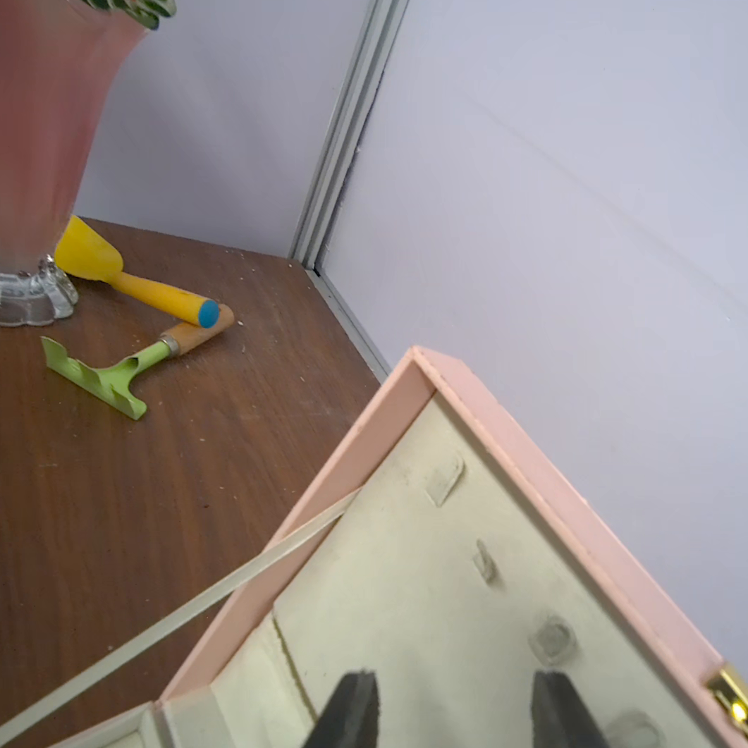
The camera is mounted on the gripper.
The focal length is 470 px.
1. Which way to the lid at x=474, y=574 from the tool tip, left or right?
Right
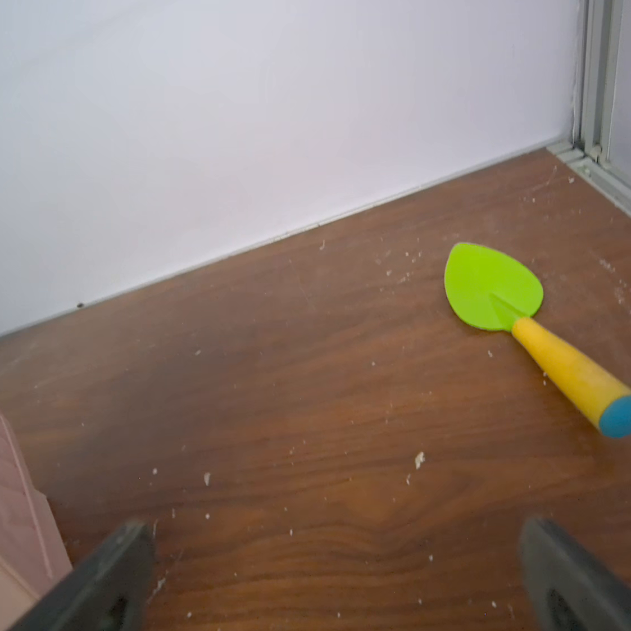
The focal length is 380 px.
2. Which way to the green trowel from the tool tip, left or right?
Right
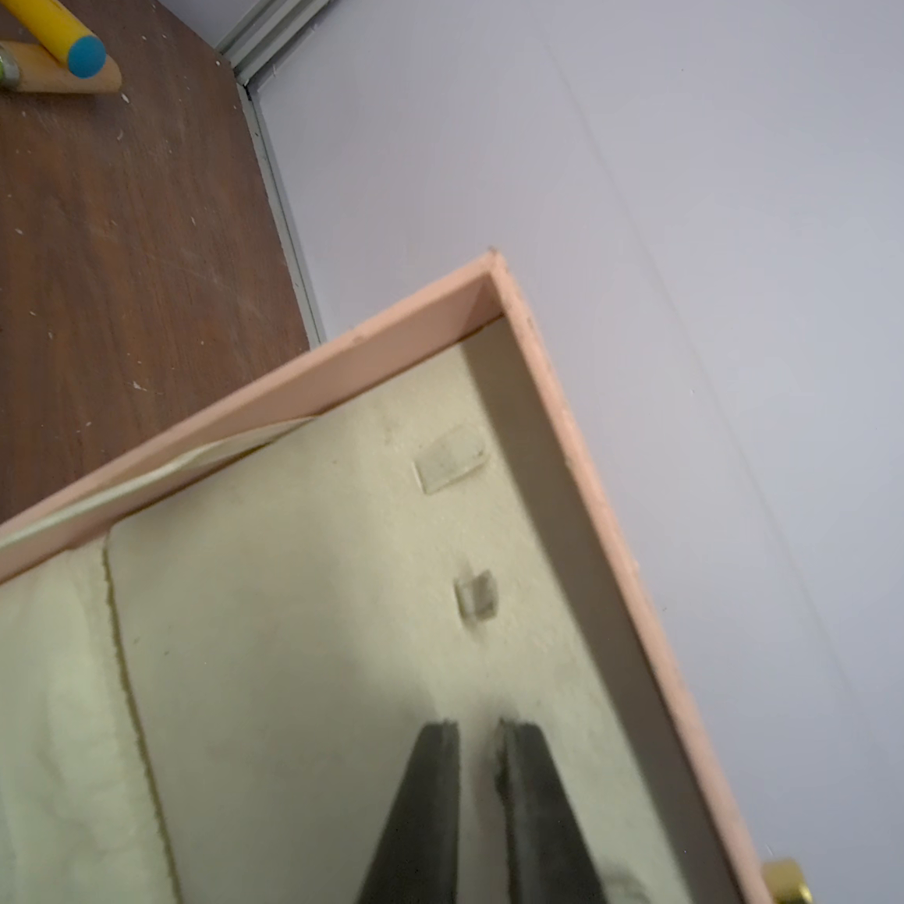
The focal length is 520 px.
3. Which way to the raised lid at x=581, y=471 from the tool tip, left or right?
Right
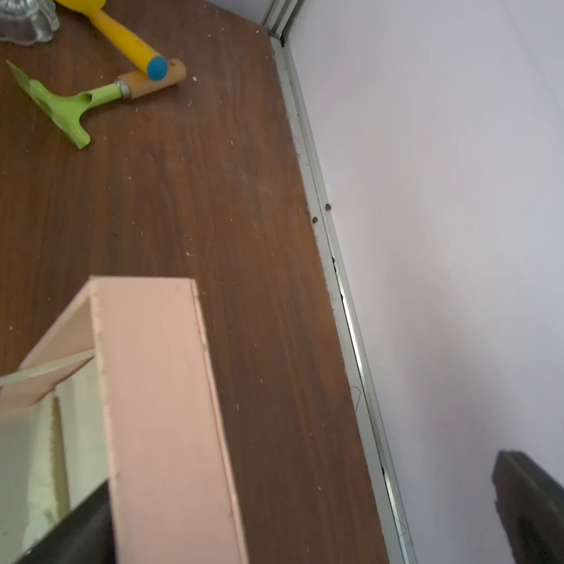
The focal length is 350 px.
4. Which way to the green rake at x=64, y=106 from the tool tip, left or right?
Left
